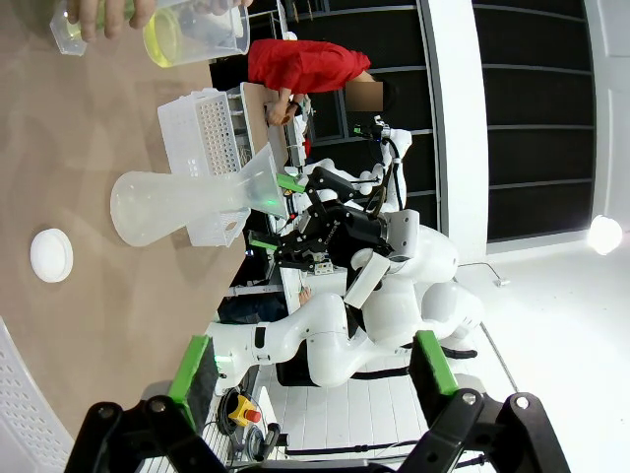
Q1. From the camera, how far is the spot at (568, 99) in feet? Digits only.
A1. 12.6

Q2. From the camera, how far is the spot at (526, 165) in feet? Digits only.
A2. 14.4

Q3. From the camera, how far is the spot at (109, 219) in feet? Digits only.
A3. 1.3

Q4. From the camera, how far is the spot at (311, 417) in feet? Digits only.
A4. 9.9

Q5. From the camera, how far is the spot at (598, 254) in feet? Digits only.
A5. 14.3

